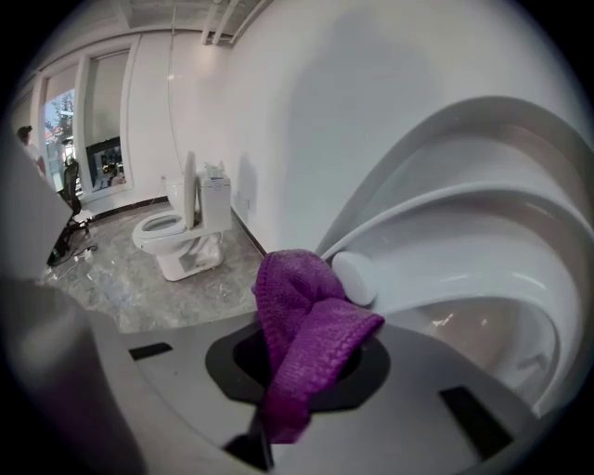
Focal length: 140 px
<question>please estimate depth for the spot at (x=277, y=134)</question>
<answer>730 mm</answer>
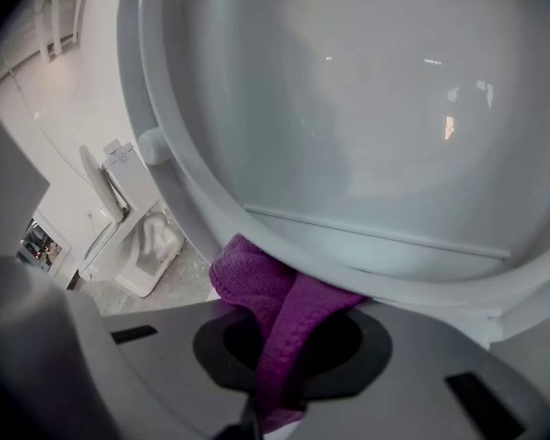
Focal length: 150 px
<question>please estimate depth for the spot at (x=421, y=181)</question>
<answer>77 mm</answer>
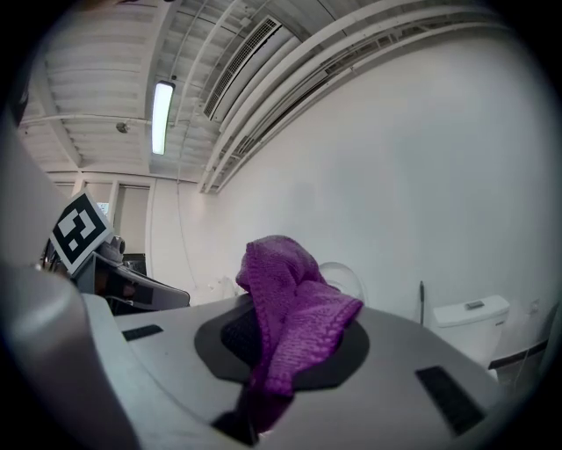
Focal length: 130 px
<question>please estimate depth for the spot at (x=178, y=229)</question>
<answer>2443 mm</answer>
